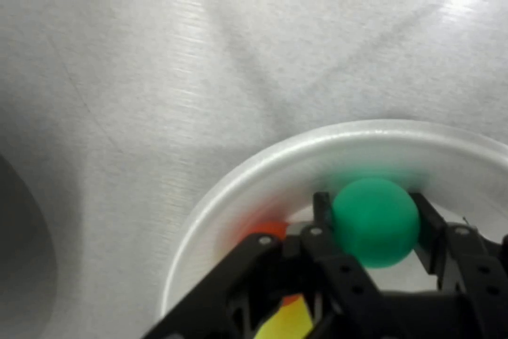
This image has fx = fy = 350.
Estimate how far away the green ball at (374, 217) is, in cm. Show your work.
Real size ≈ 3.9 cm
Edge pixels: (365, 178), (387, 266)
Size in pixels = √((387 - 365)² + (266 - 178)²) = 91 px
Depth = focal length × real size / size in pixels = 350 × 3.9 / 91 = 15.0 cm
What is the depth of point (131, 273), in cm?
20.3
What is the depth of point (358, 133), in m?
0.149
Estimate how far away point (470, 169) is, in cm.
15.5
